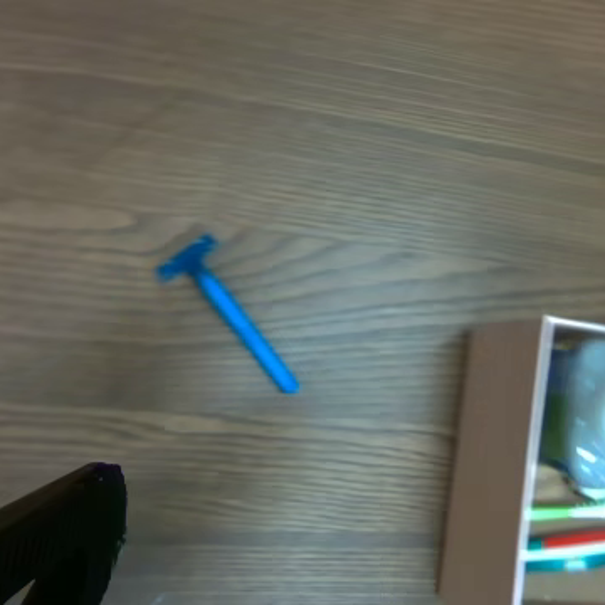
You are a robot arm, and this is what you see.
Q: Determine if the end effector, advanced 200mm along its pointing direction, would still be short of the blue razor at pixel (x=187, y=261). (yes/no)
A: yes
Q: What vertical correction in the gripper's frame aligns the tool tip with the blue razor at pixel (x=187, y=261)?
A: down by 53mm
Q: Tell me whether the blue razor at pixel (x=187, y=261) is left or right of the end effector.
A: left
